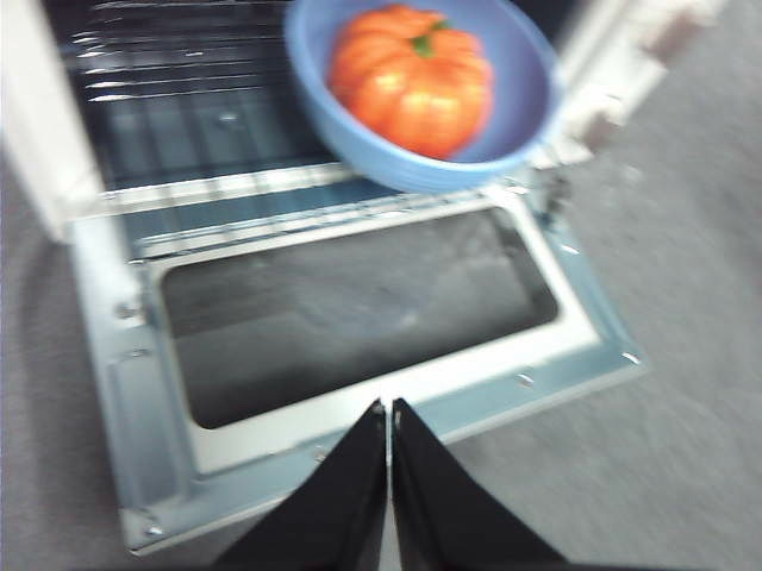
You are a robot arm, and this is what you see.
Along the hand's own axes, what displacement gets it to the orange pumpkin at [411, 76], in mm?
right 9 / up 74 / forward 159
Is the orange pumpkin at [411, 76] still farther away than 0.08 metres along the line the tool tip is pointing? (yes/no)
yes
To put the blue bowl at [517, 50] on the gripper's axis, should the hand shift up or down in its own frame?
up
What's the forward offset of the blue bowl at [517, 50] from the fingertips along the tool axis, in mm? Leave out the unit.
222
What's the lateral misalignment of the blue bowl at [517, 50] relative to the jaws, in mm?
right 69
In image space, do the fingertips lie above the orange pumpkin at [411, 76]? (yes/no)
no
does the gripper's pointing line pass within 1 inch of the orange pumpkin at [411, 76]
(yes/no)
no
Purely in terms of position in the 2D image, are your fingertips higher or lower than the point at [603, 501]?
higher
